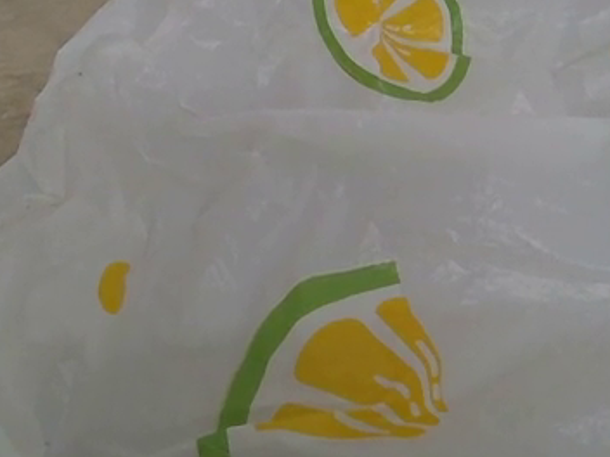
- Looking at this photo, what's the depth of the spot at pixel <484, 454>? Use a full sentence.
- From the viewpoint of this photo, the spot at pixel <484, 454> is 15.1 cm away.
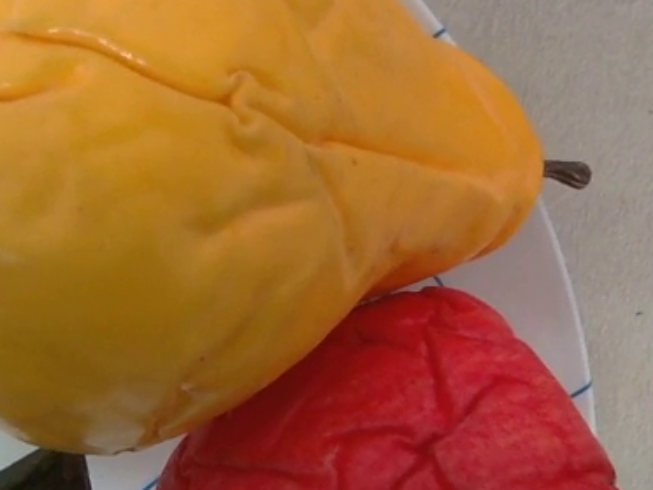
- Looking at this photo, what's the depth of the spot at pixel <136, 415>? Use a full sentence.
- From the viewpoint of this photo, the spot at pixel <136, 415> is 6.4 cm away.
